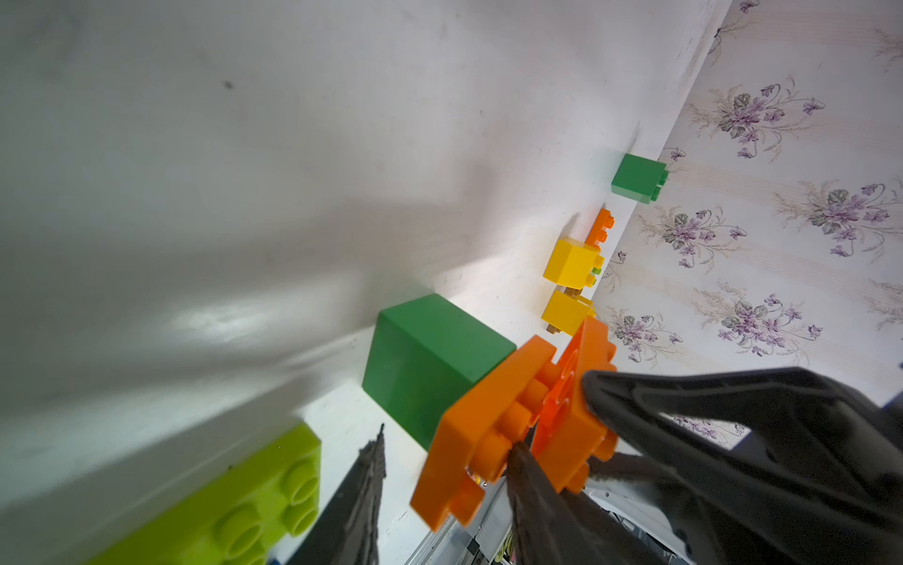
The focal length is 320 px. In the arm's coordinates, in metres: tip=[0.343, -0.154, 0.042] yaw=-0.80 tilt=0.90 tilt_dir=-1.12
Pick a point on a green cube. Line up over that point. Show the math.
Green cube: pixel (429, 361)
Spot straight below the gripper: (412, 425)
Offset right in the picture ~ 0.010 m
Offset up in the picture ~ 0.021 m
Picture right, in the arm's axes = (cos(yaw), sin(yaw)) = (cos(-0.80), sin(-0.80)) = (0.697, -0.717)
Picture up, in the arm's axes = (-sin(yaw), cos(yaw)) = (0.717, 0.697)
Move = offset right * picture right + offset up * picture up = 0.010 * (0.697, -0.717) + 0.021 * (0.717, 0.697) = (0.022, 0.007) m
Target = tip + move = (0.343, -0.154) + (0.022, 0.007) = (0.365, -0.147) m
Length of the move = sqrt(0.022**2 + 0.007**2) = 0.023 m
Lined up before the move (within 0.02 m)? 0.023 >= 0.02, so no
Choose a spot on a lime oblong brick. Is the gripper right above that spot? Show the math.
Lime oblong brick: pixel (233, 509)
Spot straight below the gripper: (412, 425)
Offset right in the picture ~ -0.045 m
Offset up in the picture ~ 0.011 m, after correcting for the viewing angle (in raw pixels, the point is below the landing spot)
Picture right, in the arm's axes = (cos(yaw), sin(yaw)) = (cos(-0.80), sin(-0.80)) = (0.697, -0.717)
Picture up, in the arm's axes = (-sin(yaw), cos(yaw)) = (0.717, 0.697)
Move = offset right * picture right + offset up * picture up = -0.045 * (0.697, -0.717) + 0.011 * (0.717, 0.697) = (-0.023, 0.040) m
Target = tip + move = (0.343, -0.154) + (-0.023, 0.040) = (0.320, -0.114) m
Length of the move = sqrt((-0.023)**2 + 0.040**2) = 0.046 m
Lined up (within 0.02 m)? 0.046 >= 0.02, so no
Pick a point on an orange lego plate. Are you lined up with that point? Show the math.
Orange lego plate: pixel (469, 429)
Spot straight below the gripper: (412, 425)
Offset right in the picture ~ -0.001 m
Offset up in the picture ~ 0.028 m
Picture right, in the arm's axes = (cos(yaw), sin(yaw)) = (cos(-0.80), sin(-0.80)) = (0.697, -0.717)
Picture up, in the arm's axes = (-sin(yaw), cos(yaw)) = (0.717, 0.697)
Move = offset right * picture right + offset up * picture up = -0.001 * (0.697, -0.717) + 0.028 * (0.717, 0.697) = (0.019, 0.020) m
Target = tip + move = (0.343, -0.154) + (0.019, 0.020) = (0.362, -0.134) m
Length of the move = sqrt(0.019**2 + 0.020**2) = 0.028 m
Lined up (within 0.02 m)? 0.028 >= 0.02, so no
